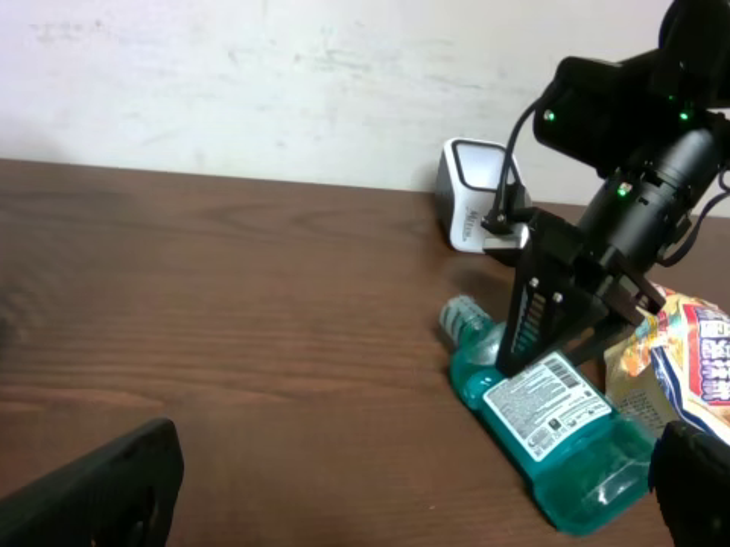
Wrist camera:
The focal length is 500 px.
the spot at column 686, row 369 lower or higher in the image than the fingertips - Higher.
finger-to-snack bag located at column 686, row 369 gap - 29.9 cm.
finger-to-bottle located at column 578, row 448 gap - 21.7 cm.
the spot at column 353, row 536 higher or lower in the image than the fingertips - Lower.
